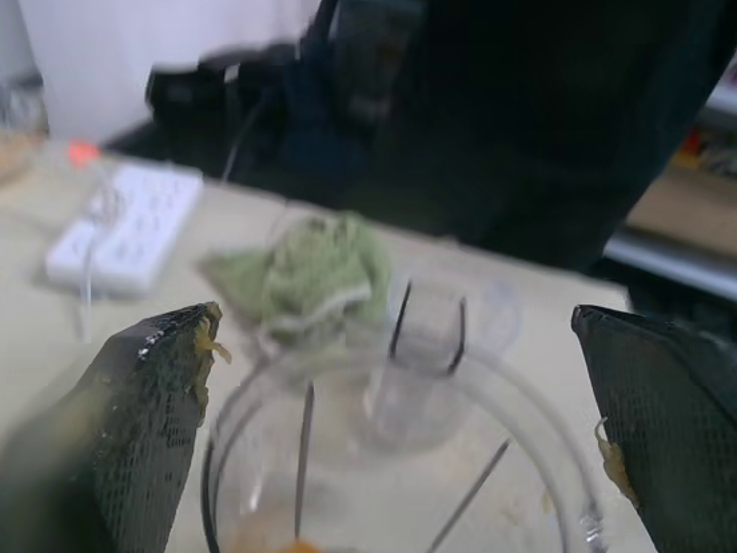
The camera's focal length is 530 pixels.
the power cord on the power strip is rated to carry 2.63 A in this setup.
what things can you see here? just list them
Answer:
clear bowl, cloth, power strip, clear cup, gripper fingers, table
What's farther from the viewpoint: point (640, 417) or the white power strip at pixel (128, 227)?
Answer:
It's the white power strip at pixel (128, 227).
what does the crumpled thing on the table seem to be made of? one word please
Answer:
fabric
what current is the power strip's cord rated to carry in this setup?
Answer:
it's rated to carry 2.63 A.
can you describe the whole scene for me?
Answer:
a gripper with two dark, textured fingers is held over a pale table, with a clear round bowl between them. behind the bowl there's a clear cup, a crumpled cloth and a power strip. the background is blurry, with a large dark shape and some shelves off to the right.
